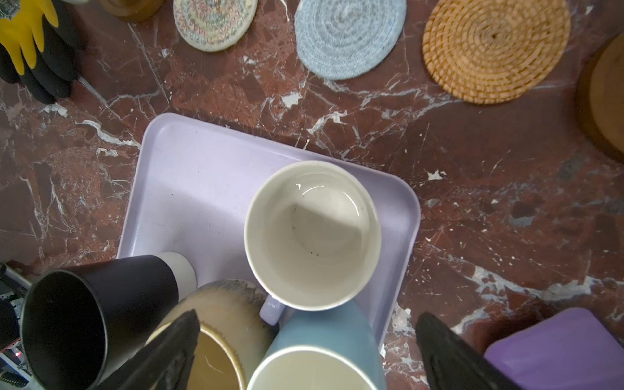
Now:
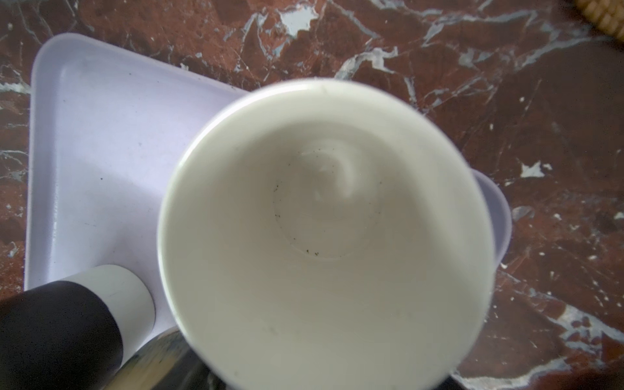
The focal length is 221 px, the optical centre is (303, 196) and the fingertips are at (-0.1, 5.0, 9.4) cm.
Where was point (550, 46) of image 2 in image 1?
[431, 106]
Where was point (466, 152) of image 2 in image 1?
[393, 166]
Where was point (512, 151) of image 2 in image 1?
[420, 165]
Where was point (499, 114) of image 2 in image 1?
[409, 143]
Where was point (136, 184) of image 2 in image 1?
[193, 196]
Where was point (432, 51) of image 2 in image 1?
[366, 112]
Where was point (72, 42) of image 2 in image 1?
[169, 117]
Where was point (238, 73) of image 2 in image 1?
[257, 129]
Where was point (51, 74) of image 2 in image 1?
[153, 134]
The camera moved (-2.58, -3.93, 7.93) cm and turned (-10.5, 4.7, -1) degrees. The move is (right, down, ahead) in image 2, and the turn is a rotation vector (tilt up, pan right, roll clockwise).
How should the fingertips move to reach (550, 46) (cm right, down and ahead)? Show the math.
In image 1: (431, 106)
Lens distortion: small
With the camera's turn undone = (431, 106) rotated by (10.5, -4.7, 1) degrees = (421, 62)
Parallax in x = 421 - 550 = -129 px
Pixels from centre = 421 - 303 = 118 px
Depth = (focal length × move right - pixels from centre × move ahead) / parallax = (221 × (-2.58) - 118 × 7.93) / (-129) = (-570.18 - 935.74) / (-129) = -1505.92 / (-129) = 11.7 cm
Right of the camera ≈ 13.1 cm
Down from the camera ≈ -7.4 cm
Offset = (right, down, depth) - fingertips = (13.1, -7.4, 11.7) - (-0.1, 5.0, 9.4) = (13.2, -12.4, 2.3) cm
Between the fingers? no
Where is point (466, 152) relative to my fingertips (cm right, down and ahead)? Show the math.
In image 1: (393, 166)
Lens distortion: small
With the camera's turn undone = (393, 166) rotated by (10.5, -4.7, 1) degrees = (377, 126)
Parallax in x = 377 - 466 = -89 px
Pixels from centre = 377 - 303 = 74 px
Depth = (focal length × move right - pixels from centre × move ahead) / parallax = (221 × (-2.58) - 74 × 7.93) / (-89) = (-570.18 - 586.82) / (-89) = -1157 / (-89) = 13.0 cm
Right of the camera = (x - centre x) × depth / focal length = (466 - 303) × 13.0 / 221 = 9.6 cm
Down from the camera = (y - centre y) × depth / focal length = (152 - 196) × 13.0 / 221 = -2.6 cm
Offset = (right, down, depth) - fingertips = (9.6, -2.6, 13.0) - (-0.1, 5.0, 9.4) = (9.7, -7.6, 3.6) cm
Between the fingers? no
